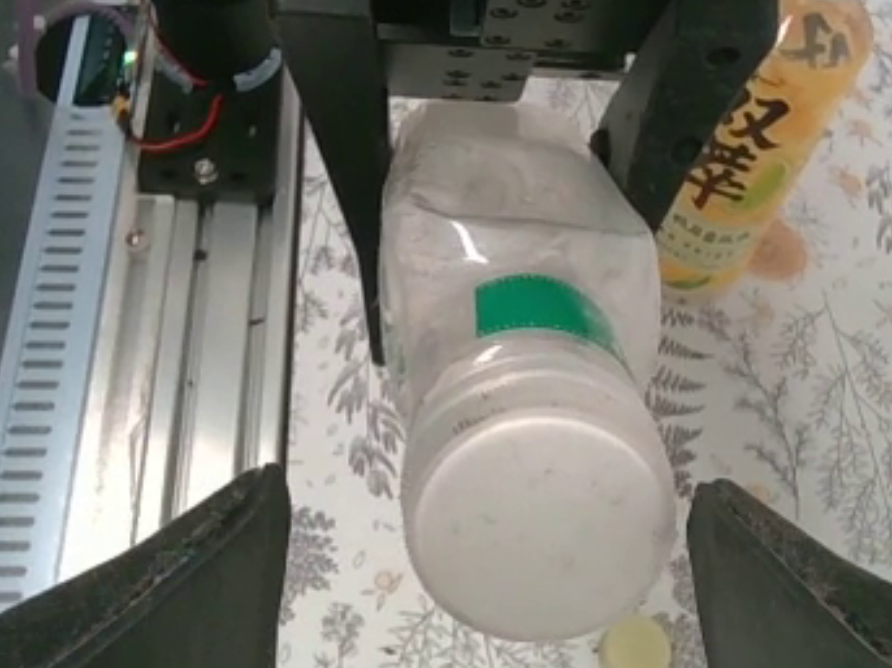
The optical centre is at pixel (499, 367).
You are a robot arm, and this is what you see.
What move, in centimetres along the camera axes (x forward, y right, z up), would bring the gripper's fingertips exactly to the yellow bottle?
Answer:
27.5, 11.3, 11.5
